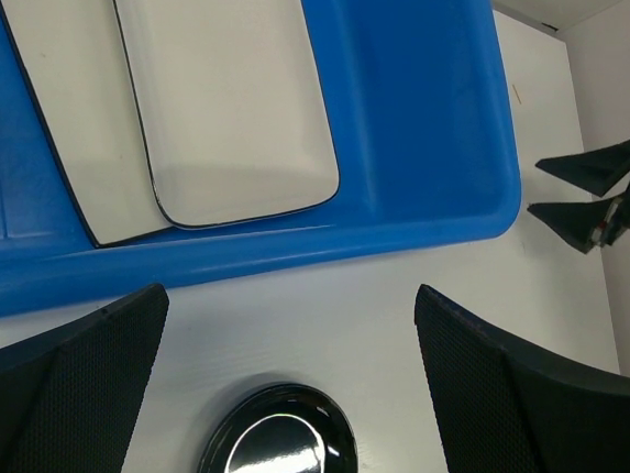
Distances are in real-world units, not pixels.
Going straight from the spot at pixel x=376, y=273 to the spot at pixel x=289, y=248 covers 23.4cm.
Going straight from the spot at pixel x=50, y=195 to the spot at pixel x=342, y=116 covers 28.3cm.
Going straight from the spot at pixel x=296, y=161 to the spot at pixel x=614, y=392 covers 32.7cm.
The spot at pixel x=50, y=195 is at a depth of 29.2cm.
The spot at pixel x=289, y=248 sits 22.9cm from the camera.
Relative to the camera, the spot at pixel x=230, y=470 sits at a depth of 32.6cm.
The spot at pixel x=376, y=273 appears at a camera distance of 44.7cm.
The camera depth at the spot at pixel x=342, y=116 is 45.3cm.
